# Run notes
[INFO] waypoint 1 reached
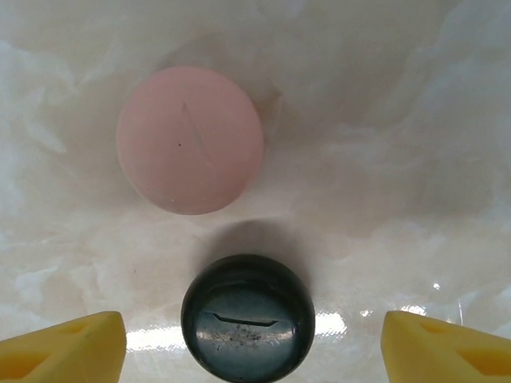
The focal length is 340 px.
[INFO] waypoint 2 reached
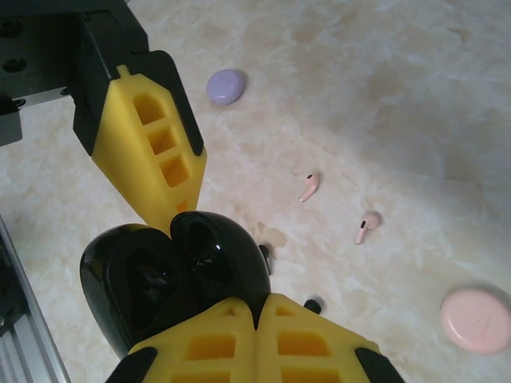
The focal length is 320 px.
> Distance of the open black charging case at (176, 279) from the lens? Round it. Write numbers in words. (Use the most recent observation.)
Nine centimetres.
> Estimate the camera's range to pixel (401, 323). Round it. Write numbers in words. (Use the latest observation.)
Twenty-seven centimetres.
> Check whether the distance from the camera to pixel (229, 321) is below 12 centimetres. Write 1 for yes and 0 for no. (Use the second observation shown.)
1
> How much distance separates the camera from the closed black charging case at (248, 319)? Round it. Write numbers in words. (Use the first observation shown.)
Twelve centimetres.
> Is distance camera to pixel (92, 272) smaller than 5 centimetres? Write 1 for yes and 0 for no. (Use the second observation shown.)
0
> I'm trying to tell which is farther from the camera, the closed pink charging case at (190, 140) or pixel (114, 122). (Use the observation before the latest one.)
Pixel (114, 122).
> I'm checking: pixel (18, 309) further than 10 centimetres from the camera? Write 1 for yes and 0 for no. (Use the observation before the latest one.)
1
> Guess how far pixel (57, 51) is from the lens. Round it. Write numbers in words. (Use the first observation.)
Thirteen centimetres.
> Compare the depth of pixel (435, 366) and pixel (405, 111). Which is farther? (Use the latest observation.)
Pixel (405, 111).
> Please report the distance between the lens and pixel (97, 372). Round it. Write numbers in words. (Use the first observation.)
Eight centimetres.
